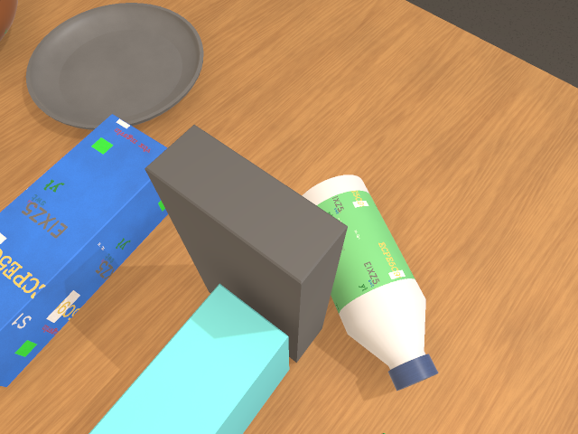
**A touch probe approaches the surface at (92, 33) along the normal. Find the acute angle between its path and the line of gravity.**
About 21°.

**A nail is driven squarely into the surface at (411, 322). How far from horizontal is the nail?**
About 55°.

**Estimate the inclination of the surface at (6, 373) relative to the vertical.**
About 0°.

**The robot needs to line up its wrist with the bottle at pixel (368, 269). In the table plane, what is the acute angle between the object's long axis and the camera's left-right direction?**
About 70°.

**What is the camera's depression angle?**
About 62°.

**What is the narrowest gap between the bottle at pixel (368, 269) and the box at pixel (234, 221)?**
About 1.1 centimeters.

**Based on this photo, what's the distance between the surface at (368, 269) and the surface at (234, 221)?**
About 14.1 centimeters.

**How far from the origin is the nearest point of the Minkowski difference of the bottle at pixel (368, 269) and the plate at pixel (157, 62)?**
About 16.8 centimeters.

